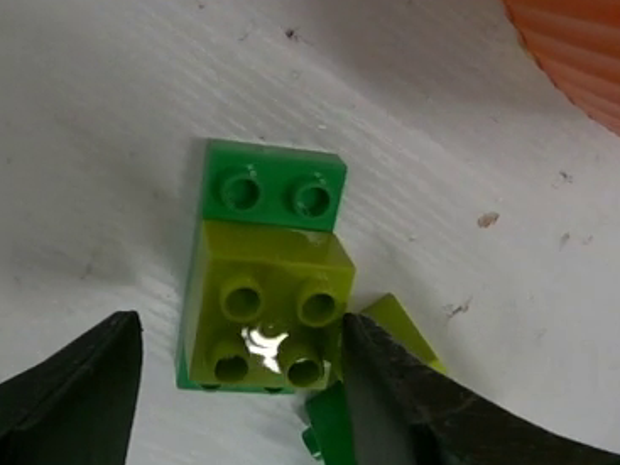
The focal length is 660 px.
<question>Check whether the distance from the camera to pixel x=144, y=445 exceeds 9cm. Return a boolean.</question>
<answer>true</answer>
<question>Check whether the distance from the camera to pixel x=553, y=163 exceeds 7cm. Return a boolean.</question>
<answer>true</answer>
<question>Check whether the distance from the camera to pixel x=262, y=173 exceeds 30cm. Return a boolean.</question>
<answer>false</answer>
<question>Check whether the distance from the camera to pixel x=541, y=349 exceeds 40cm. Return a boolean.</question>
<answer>false</answer>
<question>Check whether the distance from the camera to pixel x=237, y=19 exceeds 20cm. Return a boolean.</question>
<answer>false</answer>
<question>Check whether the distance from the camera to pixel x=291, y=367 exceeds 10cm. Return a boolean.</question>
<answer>true</answer>
